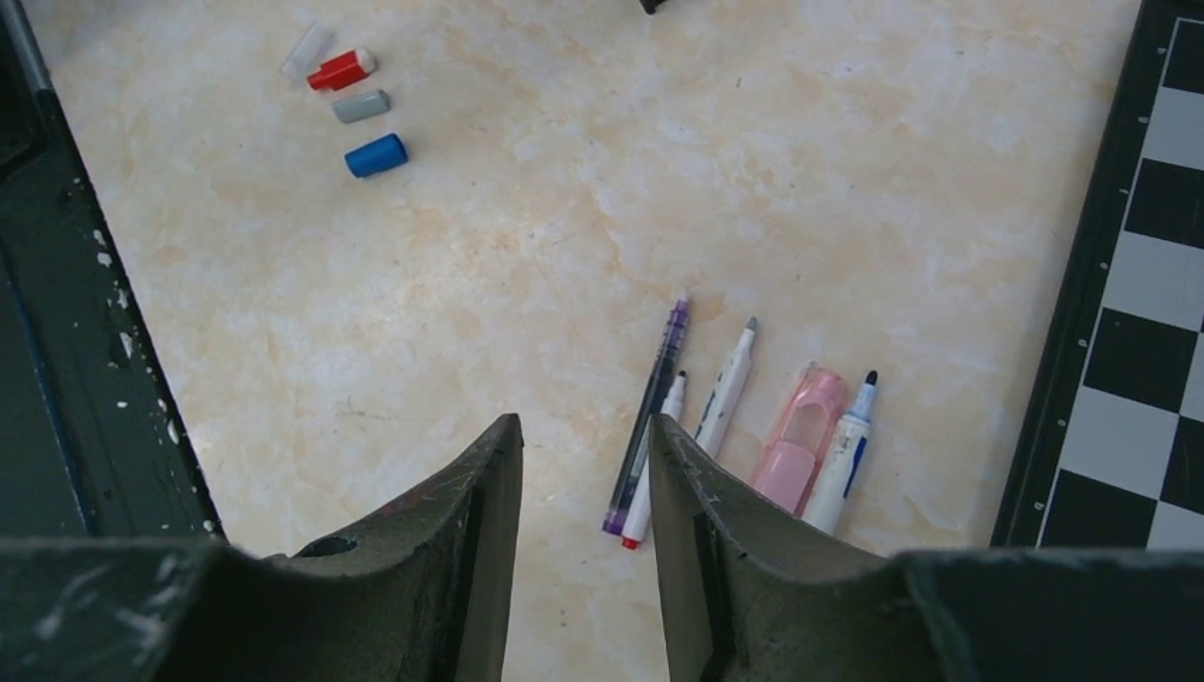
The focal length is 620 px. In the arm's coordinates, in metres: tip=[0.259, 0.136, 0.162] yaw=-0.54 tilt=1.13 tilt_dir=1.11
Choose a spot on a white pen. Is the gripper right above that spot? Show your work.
White pen: pixel (633, 522)
Where the gripper would land: (639, 466)
Gap right in the image ~ -0.002 m
Gap up in the image ~ -0.026 m
Image right, in the arm's axes = (cos(yaw), sin(yaw)) = (cos(-0.54), sin(-0.54)) = (0.858, -0.514)
Image up, in the arm's axes = (-sin(yaw), cos(yaw)) = (0.514, 0.858)
Move = gap right * image right + gap up * image up = -0.002 * (0.858, -0.514) + (-0.026) * (0.514, 0.858) = (-0.015, -0.021) m
Target = tip + move = (0.259, 0.136) + (-0.015, -0.021) = (0.244, 0.115) m
Distance to move = sqrt((-0.015)**2 + (-0.021)**2) = 0.026 m
Lined up (within 0.02 m)? 0.026 >= 0.02, so no
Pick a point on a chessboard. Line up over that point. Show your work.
Chessboard: pixel (1105, 483)
Where the gripper would land: (639, 466)
Gap right in the image ~ 0.188 m
Gap up in the image ~ -0.008 m
Image right, in the arm's axes = (cos(yaw), sin(yaw)) = (cos(-0.54), sin(-0.54)) = (0.858, -0.514)
Image up, in the arm's axes = (-sin(yaw), cos(yaw)) = (0.514, 0.858)
Move = gap right * image right + gap up * image up = 0.188 * (0.858, -0.514) + (-0.008) * (0.514, 0.858) = (0.157, -0.103) m
Target = tip + move = (0.259, 0.136) + (0.157, -0.103) = (0.416, 0.033) m
Distance to move = sqrt(0.157**2 + (-0.103)**2) = 0.188 m
Lined up before the move (within 0.02 m)? 0.188 >= 0.02, so no
